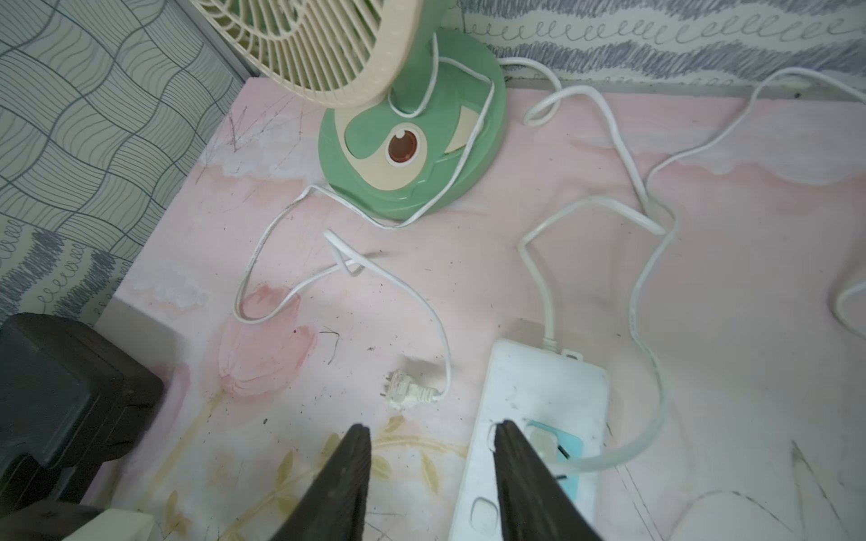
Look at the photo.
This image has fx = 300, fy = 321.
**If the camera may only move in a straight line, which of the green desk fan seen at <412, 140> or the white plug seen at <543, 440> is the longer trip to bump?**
the green desk fan

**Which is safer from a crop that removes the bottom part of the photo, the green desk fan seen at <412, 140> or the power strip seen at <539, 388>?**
the green desk fan

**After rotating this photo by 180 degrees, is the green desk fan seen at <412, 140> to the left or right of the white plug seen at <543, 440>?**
right

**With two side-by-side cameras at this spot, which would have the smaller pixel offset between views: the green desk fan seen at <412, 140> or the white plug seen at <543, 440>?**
the green desk fan

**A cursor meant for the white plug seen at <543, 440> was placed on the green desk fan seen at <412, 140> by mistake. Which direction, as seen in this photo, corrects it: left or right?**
right

